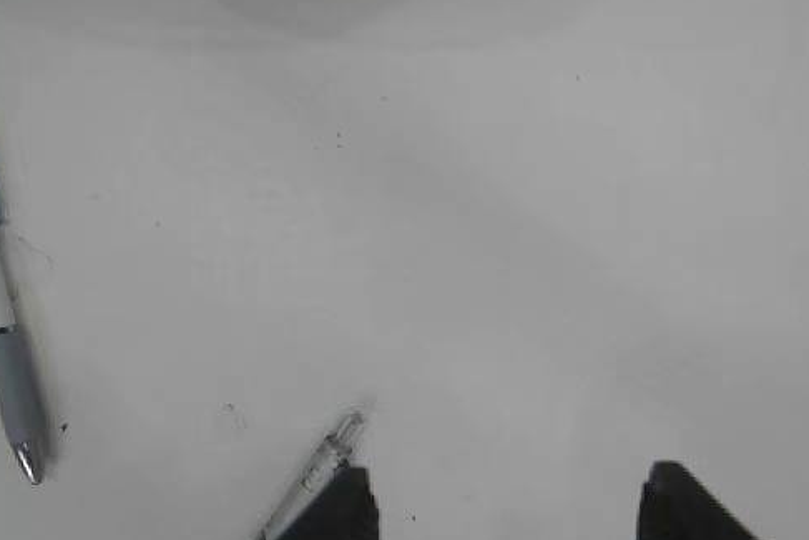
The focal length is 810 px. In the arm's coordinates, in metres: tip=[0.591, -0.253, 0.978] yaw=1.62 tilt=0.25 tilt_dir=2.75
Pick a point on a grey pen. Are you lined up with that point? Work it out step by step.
Grey pen: at (338, 452)
Where the gripper would land: (440, 284)
Error right in the picture ≈ -0.039 m
Error up in the picture ≈ -0.060 m
Picture right, in the arm's axes = (cos(yaw), sin(yaw)) = (cos(1.62), sin(1.62)) = (-0.049, 0.999)
Picture up, in the arm's axes = (-sin(yaw), cos(yaw)) = (-0.999, -0.049)
Move = error right * picture right + error up * picture up = -0.039 * (-0.049, 0.999) + (-0.060) * (-0.999, -0.049) = (0.062, -0.036) m
Target = tip + move = (0.591, -0.253) + (0.062, -0.036) = (0.653, -0.289) m
Distance to move = sqrt(0.062^2 + (-0.036)^2) = 0.072 m
Lined up (within 0.02 m)? 0.072 >= 0.02, so no
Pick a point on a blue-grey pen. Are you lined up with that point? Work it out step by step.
Blue-grey pen: at (9, 366)
Where the gripper would land: (440, 284)
Error right in the picture ≈ -0.147 m
Error up in the picture ≈ -0.024 m
Picture right, in the arm's axes = (cos(yaw), sin(yaw)) = (cos(1.62), sin(1.62)) = (-0.049, 0.999)
Picture up, in the arm's axes = (-sin(yaw), cos(yaw)) = (-0.999, -0.049)
Move = error right * picture right + error up * picture up = -0.147 * (-0.049, 0.999) + (-0.024) * (-0.999, -0.049) = (0.031, -0.146) m
Target = tip + move = (0.591, -0.253) + (0.031, -0.146) = (0.622, -0.399) m
Distance to move = sqrt(0.031^2 + (-0.146)^2) = 0.149 m
Lined up (within 0.02 m)? 0.149 >= 0.02, so no
